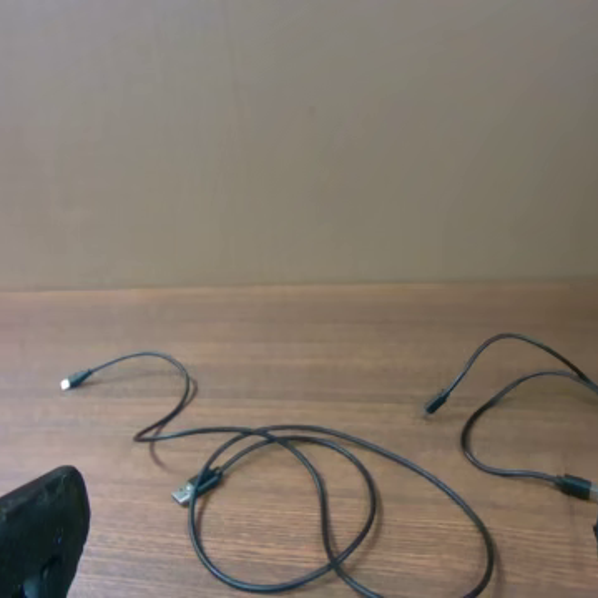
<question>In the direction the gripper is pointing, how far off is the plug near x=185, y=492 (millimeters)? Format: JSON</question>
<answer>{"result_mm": 196}</answer>
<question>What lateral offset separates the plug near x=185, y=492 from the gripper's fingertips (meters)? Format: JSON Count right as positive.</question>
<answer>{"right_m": -0.111}</answer>
